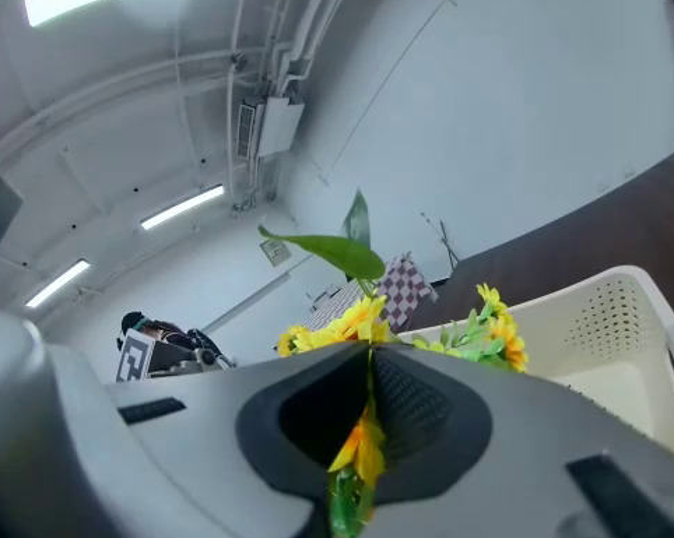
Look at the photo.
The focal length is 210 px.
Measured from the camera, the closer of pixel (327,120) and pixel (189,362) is pixel (189,362).
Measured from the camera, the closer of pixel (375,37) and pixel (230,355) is pixel (375,37).
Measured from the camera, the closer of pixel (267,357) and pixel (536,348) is pixel (536,348).
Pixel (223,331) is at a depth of 3.6 metres.
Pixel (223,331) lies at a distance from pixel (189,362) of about 4.0 metres.
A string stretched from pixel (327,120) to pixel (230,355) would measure 4.0 metres.
